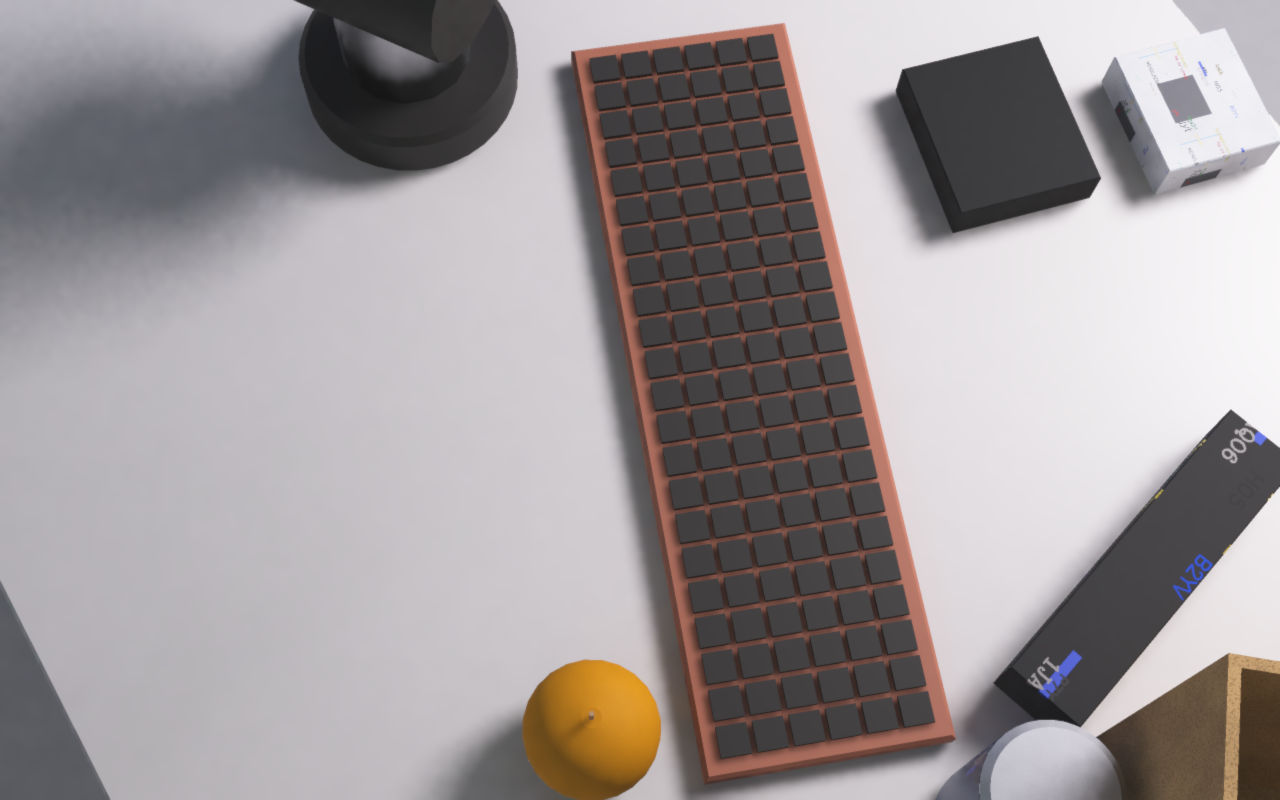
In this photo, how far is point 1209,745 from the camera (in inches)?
26.41

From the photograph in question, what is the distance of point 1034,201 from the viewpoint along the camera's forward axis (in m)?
0.968

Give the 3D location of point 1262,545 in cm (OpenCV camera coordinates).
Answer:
(33.7, 7.9, 91.3)

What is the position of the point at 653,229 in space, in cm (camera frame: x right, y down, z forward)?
(0.8, -9.7, 95.7)

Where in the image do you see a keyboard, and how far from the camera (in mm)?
(755, 410), 916 mm

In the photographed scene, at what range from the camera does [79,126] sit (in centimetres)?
98.7

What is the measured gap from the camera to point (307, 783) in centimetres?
85.4

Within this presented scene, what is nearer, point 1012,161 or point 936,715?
point 936,715

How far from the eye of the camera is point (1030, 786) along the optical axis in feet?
2.434

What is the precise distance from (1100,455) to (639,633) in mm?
274

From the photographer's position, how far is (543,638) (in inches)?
34.81

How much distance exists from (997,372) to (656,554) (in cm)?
22.0

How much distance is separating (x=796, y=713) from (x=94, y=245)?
0.473 metres

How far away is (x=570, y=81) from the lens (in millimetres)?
1007

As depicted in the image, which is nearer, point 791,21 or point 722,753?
point 722,753

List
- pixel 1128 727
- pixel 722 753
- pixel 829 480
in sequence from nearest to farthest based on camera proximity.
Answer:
pixel 1128 727, pixel 722 753, pixel 829 480

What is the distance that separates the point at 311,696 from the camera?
0.870m

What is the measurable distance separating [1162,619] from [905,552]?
5.26 inches
